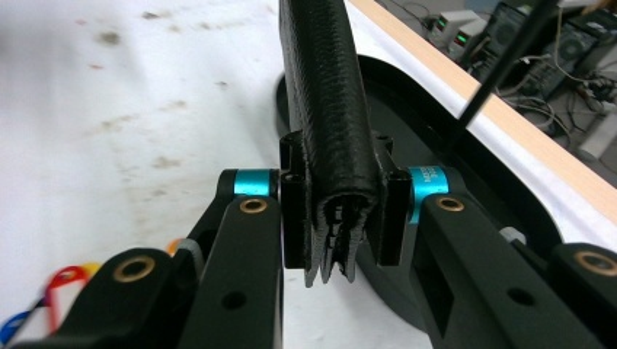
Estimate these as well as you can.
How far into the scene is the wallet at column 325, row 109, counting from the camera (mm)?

About 106 millimetres.

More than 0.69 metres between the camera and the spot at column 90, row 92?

No.

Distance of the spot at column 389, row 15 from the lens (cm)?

It's 49.8 centimetres away.

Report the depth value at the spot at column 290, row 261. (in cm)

Roughly 9.9 centimetres from the viewpoint.

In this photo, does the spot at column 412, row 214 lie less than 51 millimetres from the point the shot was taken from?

No.

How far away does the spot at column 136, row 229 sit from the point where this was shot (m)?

Roughly 0.234 metres from the viewpoint.

